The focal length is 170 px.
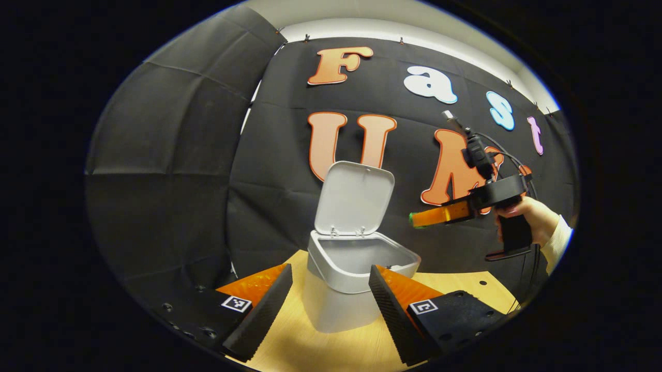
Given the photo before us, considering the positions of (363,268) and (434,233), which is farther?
(434,233)

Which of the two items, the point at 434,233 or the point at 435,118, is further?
the point at 434,233

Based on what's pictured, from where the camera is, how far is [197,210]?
17.55 inches

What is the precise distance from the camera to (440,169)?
1.649ft

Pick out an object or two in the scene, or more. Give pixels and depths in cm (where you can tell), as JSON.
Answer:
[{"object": "wooden desk", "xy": [455, 284]}, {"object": "white desktop bin", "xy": [341, 304], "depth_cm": 24.0}, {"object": "green paper", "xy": [412, 220]}]

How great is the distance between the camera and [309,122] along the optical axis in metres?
0.623

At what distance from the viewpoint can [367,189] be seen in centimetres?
41.8

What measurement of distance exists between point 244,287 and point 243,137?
2.261 ft

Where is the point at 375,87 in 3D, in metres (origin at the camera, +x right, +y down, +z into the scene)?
(0.178, -0.479, 0.540)

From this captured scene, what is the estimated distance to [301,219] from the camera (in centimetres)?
68.8

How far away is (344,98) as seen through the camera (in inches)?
22.75

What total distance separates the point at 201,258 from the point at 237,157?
50.4cm

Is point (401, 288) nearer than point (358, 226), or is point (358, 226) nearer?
point (401, 288)

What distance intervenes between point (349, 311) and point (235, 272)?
2.406 feet

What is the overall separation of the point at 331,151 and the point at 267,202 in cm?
35.5

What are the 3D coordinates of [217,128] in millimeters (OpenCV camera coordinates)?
(-422, -257, 468)

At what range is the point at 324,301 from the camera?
0.260 meters

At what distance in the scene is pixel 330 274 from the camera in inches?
9.73
